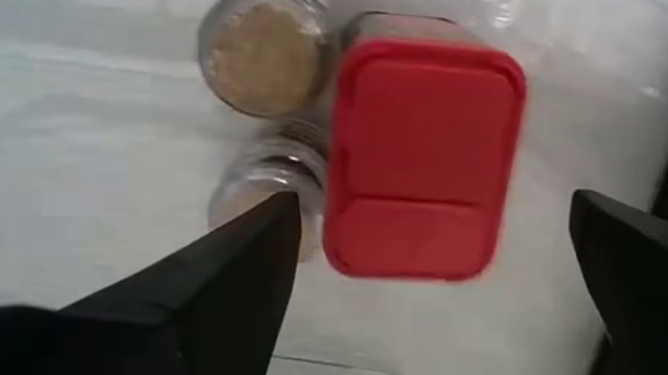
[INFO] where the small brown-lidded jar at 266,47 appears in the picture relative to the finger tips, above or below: Above.
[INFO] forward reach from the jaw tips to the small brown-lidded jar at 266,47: 45 mm.
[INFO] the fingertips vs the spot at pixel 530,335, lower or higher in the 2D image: Higher.
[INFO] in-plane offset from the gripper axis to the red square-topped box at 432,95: 2 mm left; 23 mm up.
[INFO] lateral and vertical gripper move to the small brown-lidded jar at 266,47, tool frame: 49 mm left; 28 mm up.
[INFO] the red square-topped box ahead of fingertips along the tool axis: 15 mm.
